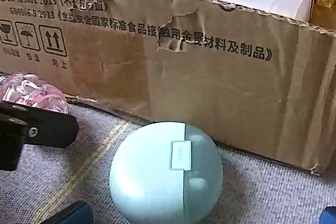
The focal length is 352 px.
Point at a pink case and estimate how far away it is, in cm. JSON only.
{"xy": [31, 92], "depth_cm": 18.3}
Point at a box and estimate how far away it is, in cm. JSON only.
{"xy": [219, 71], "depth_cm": 15.5}
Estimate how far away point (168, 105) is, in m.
0.181
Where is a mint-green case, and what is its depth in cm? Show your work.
Pixel: (166, 175)
Opposite edges: (108, 177), (223, 177)
Apparent size = 223 - 108 = 115 px
Physical size ≈ 5.1 cm
Depth = focal length × physical size / apparent size = 352 × 5.1 / 115 = 15.6 cm
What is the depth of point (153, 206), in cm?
13.8
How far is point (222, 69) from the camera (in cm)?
15.4
